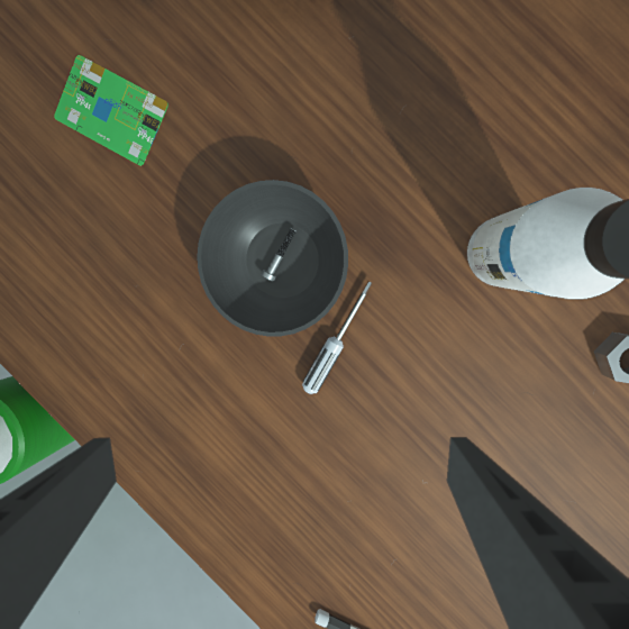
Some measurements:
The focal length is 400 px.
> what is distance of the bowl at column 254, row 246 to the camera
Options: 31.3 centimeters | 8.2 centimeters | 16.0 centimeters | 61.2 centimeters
31.3 centimeters
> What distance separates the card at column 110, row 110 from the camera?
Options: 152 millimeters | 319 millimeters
319 millimeters
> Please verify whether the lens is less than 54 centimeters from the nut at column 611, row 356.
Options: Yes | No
Yes
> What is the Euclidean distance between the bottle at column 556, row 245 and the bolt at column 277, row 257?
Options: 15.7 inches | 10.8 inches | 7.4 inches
7.4 inches
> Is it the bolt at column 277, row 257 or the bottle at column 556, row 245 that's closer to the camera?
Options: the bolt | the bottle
the bottle
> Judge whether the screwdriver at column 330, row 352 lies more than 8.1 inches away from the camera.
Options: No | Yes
Yes
